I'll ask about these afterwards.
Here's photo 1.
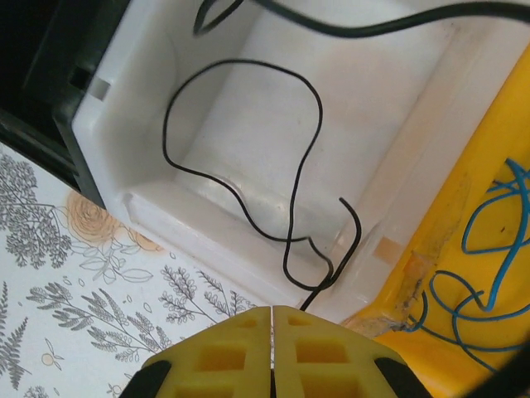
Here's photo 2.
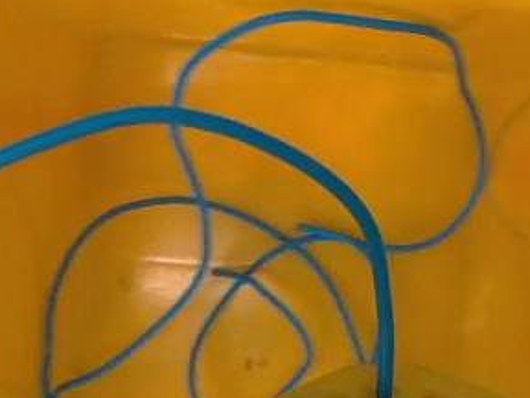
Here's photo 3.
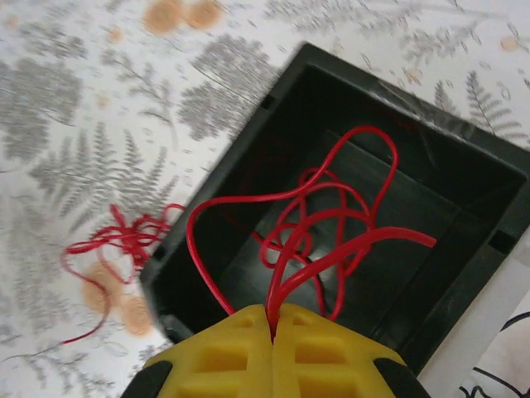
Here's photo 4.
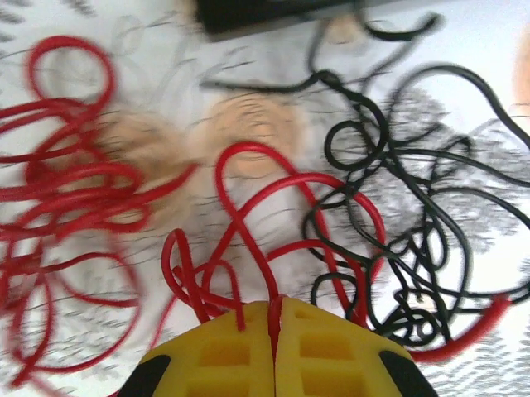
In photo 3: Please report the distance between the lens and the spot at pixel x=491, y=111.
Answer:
Close to 19.7 cm.
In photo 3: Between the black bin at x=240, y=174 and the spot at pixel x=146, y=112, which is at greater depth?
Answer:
Looks like the spot at pixel x=146, y=112.
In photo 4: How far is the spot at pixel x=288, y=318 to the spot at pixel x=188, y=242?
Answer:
Estimated: 4.1 cm.
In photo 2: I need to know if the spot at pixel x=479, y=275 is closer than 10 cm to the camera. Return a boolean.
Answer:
False
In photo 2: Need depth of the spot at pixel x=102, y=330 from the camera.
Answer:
The depth is 19.3 cm.
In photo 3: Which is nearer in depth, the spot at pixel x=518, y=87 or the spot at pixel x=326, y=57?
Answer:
That's the spot at pixel x=326, y=57.
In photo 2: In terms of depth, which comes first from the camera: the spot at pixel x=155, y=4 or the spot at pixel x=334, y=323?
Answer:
The spot at pixel x=155, y=4 is closer to the camera.
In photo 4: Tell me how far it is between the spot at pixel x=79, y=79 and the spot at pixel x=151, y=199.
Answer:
~3.9 cm
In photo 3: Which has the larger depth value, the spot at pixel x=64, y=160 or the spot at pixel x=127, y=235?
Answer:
The spot at pixel x=64, y=160 is further away.
